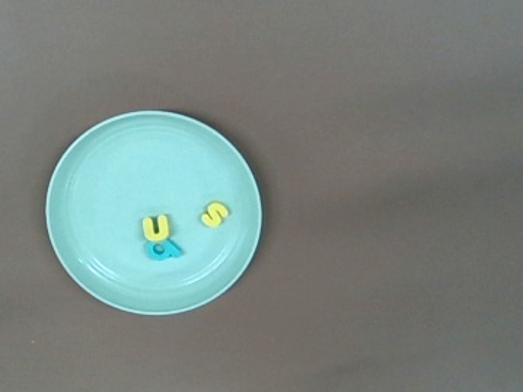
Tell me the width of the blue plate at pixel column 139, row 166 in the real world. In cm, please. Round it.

20 cm

